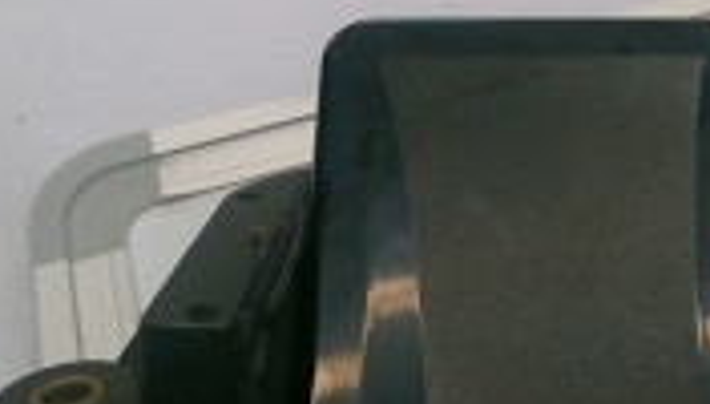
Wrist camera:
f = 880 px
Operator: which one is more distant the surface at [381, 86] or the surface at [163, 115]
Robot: I think the surface at [163, 115].
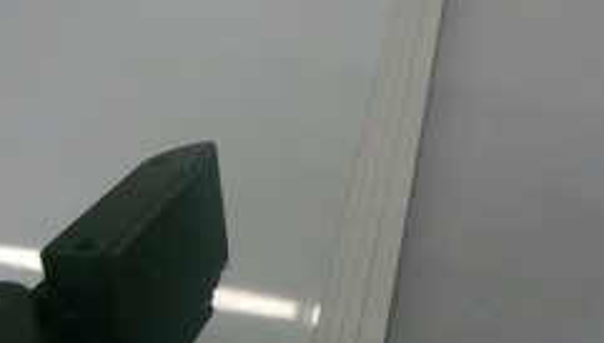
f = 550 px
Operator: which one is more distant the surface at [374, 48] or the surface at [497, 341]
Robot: I think the surface at [374, 48].
